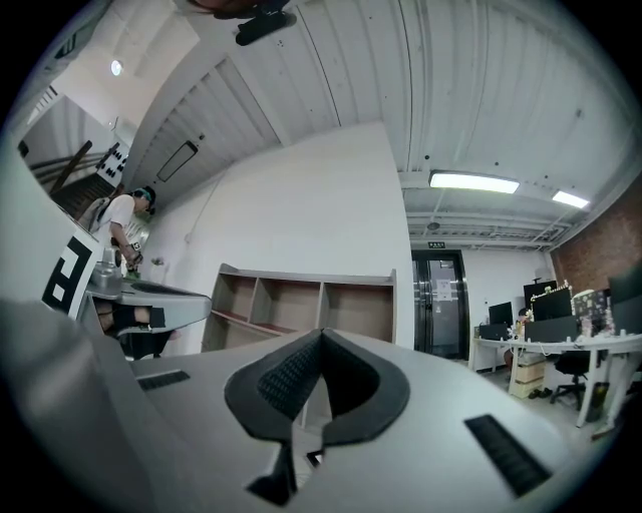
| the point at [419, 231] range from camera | 270.9 cm |
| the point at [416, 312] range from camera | 285.1 cm |
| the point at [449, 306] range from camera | 263.3 cm |
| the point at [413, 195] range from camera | 197.3 cm |
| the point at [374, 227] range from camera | 72.3 cm |
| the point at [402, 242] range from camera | 64.9 cm |
